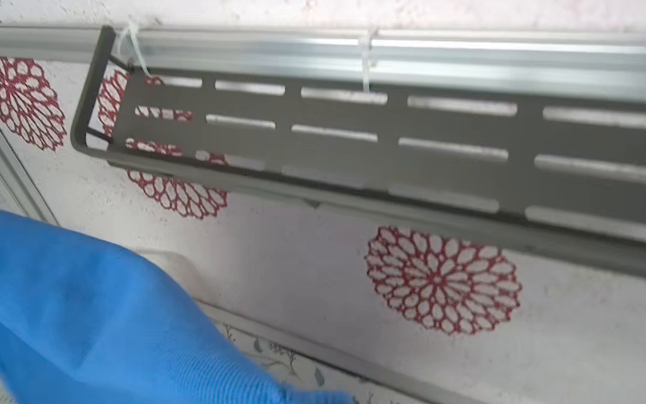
Please give distance of the spot at (x=288, y=345) from the spot at (x=441, y=100). Report lengths in mm. Number only.
=> 433
Kindly provide the distance between the spot at (x=396, y=258) and the spot at (x=270, y=70). Report lengths in mm. Number only.
=> 245
Along the viewing direction, how far away is the spot at (x=343, y=289)? Report lengths in mm. Number only.
=> 538
What distance separates the spot at (x=288, y=345) from the camera? Report lengths in mm. Number only.
=> 608
